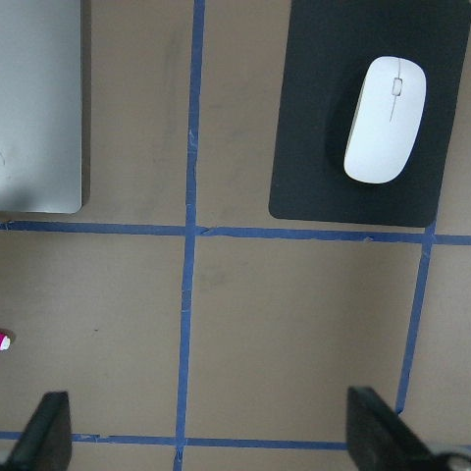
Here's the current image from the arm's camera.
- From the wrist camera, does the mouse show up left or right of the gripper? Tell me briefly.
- From the hand's current position, the mouse is to the right.
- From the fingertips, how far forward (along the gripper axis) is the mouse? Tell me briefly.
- The remaining forward travel before the fingers are even with the mouse is 25.6 cm.
